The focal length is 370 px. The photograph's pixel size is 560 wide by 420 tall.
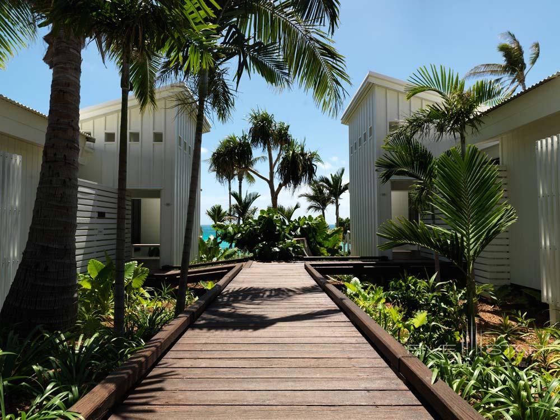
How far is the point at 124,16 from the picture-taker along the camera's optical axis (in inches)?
136

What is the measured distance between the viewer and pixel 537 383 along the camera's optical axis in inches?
114

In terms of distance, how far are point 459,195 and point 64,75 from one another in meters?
4.91

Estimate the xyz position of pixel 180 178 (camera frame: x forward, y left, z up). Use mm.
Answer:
(12070, 3214, 1005)

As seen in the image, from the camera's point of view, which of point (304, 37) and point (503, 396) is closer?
point (503, 396)

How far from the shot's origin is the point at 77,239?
8.63 meters

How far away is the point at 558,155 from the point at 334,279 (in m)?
6.66

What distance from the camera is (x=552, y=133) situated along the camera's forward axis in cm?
702

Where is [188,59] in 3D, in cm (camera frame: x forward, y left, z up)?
(368, 90, 148)

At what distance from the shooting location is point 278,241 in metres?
11.4

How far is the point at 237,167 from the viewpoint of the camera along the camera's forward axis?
19.5m

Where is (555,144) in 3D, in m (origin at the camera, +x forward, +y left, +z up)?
(5.16, -3.80, 0.91)

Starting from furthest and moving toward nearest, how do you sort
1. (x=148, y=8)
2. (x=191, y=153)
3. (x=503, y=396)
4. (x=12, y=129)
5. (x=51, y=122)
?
(x=191, y=153), (x=12, y=129), (x=51, y=122), (x=148, y=8), (x=503, y=396)

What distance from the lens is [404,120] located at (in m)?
9.54

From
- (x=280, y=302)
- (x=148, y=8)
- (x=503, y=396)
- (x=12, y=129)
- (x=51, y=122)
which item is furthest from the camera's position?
(x=12, y=129)

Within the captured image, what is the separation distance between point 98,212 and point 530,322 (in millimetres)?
9676

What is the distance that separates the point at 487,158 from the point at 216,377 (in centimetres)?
409

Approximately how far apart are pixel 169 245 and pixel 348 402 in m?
9.27

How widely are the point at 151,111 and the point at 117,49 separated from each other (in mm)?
7839

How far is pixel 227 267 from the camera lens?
31.3ft

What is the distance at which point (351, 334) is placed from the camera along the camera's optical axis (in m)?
4.04

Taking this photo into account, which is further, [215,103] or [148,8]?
[215,103]

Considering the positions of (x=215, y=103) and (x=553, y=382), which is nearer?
(x=553, y=382)
